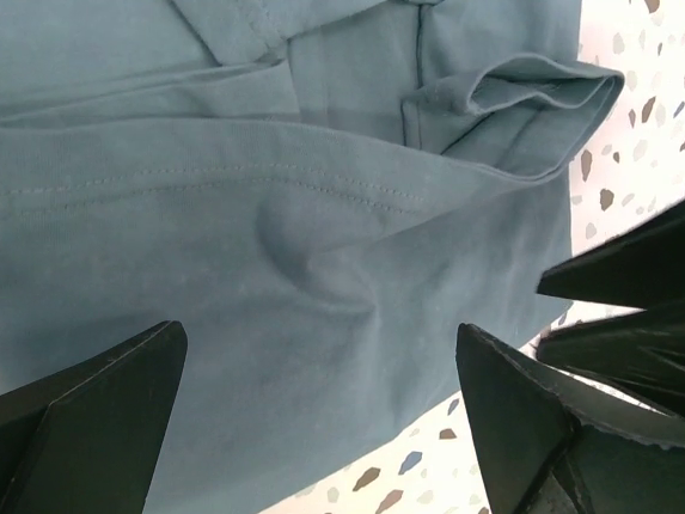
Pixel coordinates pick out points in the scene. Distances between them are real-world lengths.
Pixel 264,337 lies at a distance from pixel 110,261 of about 2.6 inches.
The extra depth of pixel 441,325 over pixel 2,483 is 6.6 inches.
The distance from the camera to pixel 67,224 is 5.5 inches.
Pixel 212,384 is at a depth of 6.7 inches.
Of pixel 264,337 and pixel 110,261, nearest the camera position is pixel 110,261.
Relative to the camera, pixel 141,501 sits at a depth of 4.6 inches.
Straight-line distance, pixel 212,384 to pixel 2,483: 4.1 inches.
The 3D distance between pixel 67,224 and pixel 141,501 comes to 3.2 inches.
